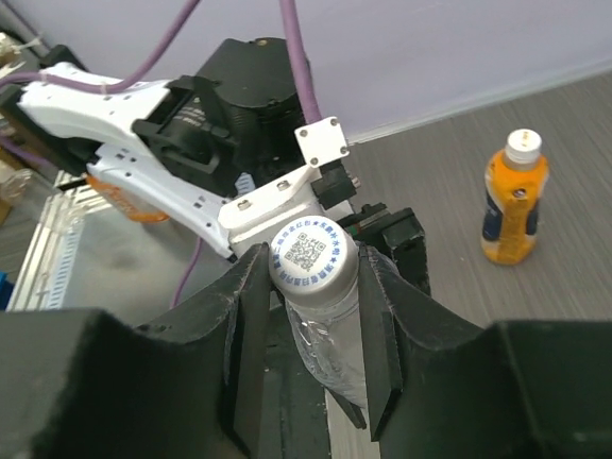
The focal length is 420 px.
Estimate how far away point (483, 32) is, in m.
0.687
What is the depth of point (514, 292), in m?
0.532
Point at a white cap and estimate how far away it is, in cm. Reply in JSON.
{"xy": [309, 253], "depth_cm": 13.5}
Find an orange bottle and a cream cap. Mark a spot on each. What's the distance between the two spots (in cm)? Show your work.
Orange bottle: at (513, 209), depth ~ 44.5 cm
Cream cap: at (525, 142), depth ~ 39.4 cm
Offset across the image ~ 6.6 cm
Depth offset = 44.5 - 39.4 = 5.1 cm
Straight-line distance = sqrt(offset across the image**2 + depth offset**2) = sqrt(6.6**2 + 5.1**2) = 8.3 cm
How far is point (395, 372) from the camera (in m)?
0.077
